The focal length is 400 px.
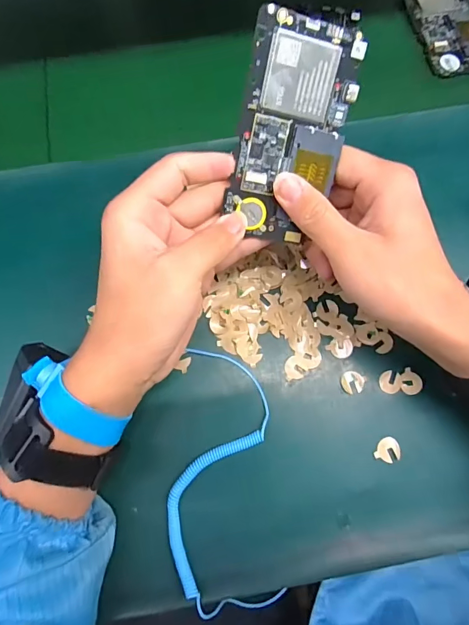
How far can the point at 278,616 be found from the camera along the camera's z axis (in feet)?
1.40

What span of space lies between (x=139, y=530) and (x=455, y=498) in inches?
9.18

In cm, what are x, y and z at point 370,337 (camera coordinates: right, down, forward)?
(10.9, 2.0, 32.1)

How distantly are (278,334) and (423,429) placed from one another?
5.23 inches

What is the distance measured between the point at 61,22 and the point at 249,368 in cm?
87.5

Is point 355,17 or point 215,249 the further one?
point 355,17

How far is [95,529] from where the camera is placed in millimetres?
249

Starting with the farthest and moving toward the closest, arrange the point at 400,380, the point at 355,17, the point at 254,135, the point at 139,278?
the point at 355,17 > the point at 400,380 > the point at 254,135 > the point at 139,278

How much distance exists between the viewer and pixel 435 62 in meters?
0.39

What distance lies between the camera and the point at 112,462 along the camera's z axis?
0.29m

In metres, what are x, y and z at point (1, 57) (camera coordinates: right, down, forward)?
(-0.472, -0.516, 0.791)

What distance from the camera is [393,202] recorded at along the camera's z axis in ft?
0.76

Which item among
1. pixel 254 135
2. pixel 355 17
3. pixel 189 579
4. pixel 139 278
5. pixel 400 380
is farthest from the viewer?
pixel 355 17

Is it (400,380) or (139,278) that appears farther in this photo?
(400,380)

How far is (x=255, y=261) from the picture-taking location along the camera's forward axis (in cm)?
32.8

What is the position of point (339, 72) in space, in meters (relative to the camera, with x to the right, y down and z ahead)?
(0.062, -0.142, 0.233)

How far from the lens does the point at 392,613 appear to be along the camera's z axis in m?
0.40

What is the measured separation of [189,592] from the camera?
272 mm

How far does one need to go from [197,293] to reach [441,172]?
0.31 meters

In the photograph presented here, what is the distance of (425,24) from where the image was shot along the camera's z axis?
40.8 centimetres

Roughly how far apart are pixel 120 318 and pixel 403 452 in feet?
0.77

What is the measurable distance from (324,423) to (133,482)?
0.15m

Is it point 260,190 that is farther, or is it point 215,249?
point 260,190
